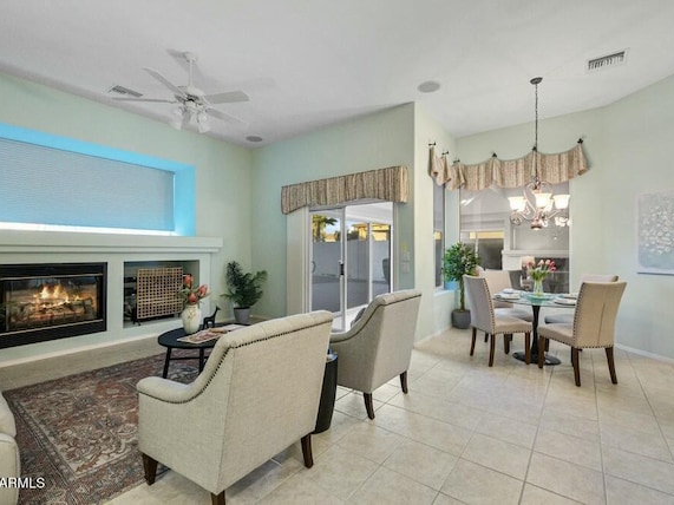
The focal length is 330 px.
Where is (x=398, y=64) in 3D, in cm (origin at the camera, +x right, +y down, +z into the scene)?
(64, -197, 349)

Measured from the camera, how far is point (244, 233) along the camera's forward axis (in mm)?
6355

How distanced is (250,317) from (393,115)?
4287 mm

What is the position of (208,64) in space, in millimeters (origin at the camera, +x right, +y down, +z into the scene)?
(-1355, -1986, 3530)

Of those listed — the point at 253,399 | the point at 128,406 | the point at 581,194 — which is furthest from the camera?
the point at 581,194

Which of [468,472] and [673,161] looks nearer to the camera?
[468,472]

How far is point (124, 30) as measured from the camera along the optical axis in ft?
9.79

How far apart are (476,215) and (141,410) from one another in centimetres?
547

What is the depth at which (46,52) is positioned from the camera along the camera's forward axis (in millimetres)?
3317

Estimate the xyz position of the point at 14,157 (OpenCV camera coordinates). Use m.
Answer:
(-4.00, -1.18, 4.16)

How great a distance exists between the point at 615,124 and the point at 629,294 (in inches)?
87.2

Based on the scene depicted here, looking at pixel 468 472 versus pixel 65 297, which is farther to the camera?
pixel 65 297

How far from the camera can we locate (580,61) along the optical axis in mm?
3444

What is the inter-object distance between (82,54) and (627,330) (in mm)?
7030

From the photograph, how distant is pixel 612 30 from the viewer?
2944 mm

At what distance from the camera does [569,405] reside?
2.77 m

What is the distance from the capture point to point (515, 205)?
4034mm

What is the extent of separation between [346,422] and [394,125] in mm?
3720

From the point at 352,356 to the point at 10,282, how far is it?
13.6 feet

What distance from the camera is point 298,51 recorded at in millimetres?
3306

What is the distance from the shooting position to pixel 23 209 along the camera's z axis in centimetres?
423

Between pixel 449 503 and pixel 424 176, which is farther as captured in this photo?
pixel 424 176

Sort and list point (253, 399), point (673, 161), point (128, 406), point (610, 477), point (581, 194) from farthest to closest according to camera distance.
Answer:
point (581, 194)
point (673, 161)
point (128, 406)
point (610, 477)
point (253, 399)
